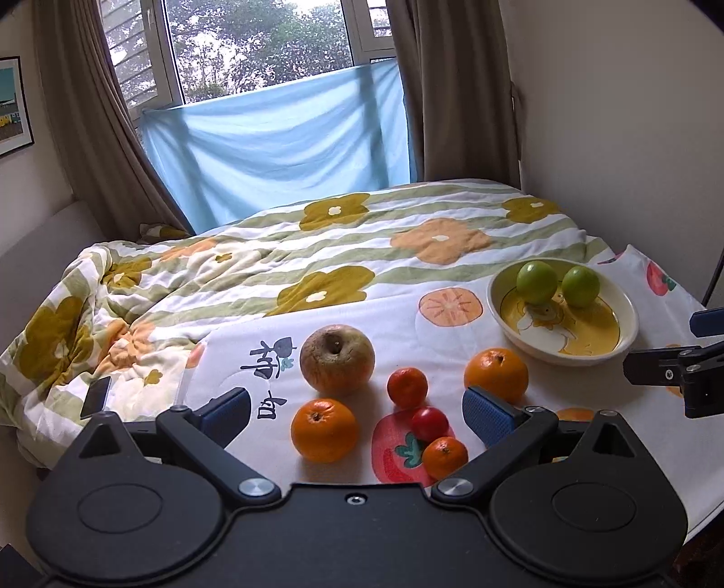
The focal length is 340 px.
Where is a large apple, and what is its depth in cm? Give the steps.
Pixel: (337, 358)
Endpoints: (300, 370), (373, 348)
Span in pixels = √((373 − 300)² + (370 − 348)²) = 76 px
Real span ≈ 7.3 cm
Distance from the camera = focal length × real span ÷ span in pixels = 340 × 7.3 ÷ 76 = 32.7 cm
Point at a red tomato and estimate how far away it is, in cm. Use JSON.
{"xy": [430, 423], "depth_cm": 27.2}
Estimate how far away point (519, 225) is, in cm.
94.6
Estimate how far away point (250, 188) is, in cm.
154.6
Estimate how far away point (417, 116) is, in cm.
133.9
